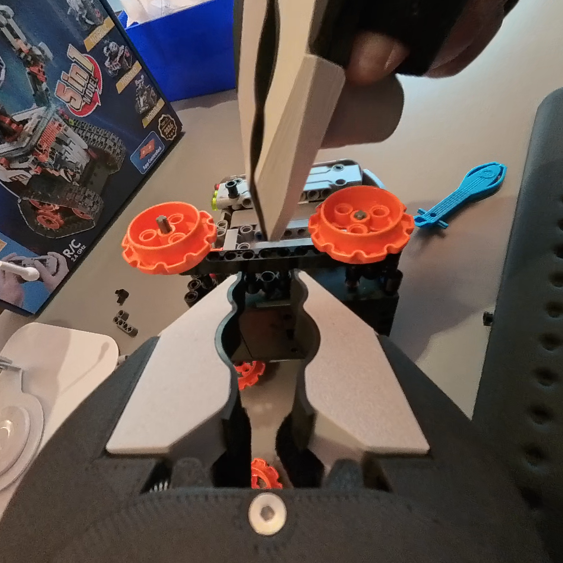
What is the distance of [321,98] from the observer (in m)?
0.103

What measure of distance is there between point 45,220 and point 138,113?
0.562 feet

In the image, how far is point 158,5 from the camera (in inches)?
15.64

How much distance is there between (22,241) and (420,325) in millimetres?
391

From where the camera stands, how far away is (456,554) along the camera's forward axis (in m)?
0.042

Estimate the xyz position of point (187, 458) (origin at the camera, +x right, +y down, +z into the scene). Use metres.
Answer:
(-0.019, 0.036, 0.056)

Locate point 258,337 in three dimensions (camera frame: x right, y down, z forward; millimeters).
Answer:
(-13, 32, 161)

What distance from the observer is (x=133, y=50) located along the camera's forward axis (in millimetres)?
366

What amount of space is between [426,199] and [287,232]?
0.174m

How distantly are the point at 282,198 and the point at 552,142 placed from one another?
0.830 ft

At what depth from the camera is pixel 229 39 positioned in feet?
1.342

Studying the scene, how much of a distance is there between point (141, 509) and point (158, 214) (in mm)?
115

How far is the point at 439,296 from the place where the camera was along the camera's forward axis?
227mm

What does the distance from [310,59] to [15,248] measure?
35.7cm

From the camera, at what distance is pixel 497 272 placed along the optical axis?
0.225 meters

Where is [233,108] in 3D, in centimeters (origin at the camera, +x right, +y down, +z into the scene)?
(-6.9, -24.0, 44.5)

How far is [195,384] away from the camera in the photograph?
7.4cm

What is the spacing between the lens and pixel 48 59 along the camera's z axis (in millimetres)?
301
